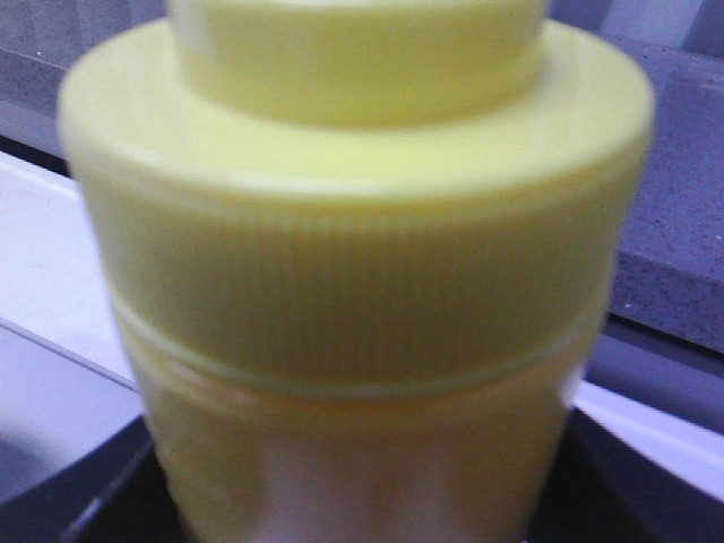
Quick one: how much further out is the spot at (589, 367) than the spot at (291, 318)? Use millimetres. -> 291 mm
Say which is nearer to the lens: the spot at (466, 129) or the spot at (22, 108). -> the spot at (466, 129)
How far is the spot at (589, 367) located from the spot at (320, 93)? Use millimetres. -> 331 mm
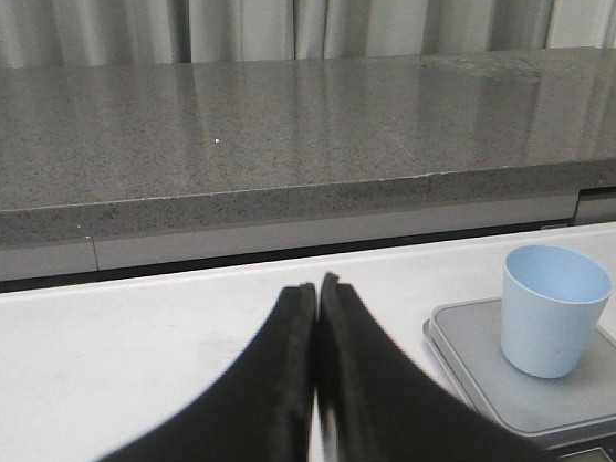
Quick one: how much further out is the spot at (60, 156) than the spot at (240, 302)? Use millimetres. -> 93 mm
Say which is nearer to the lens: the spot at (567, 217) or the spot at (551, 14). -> the spot at (567, 217)
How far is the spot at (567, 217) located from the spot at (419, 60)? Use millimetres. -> 558 mm
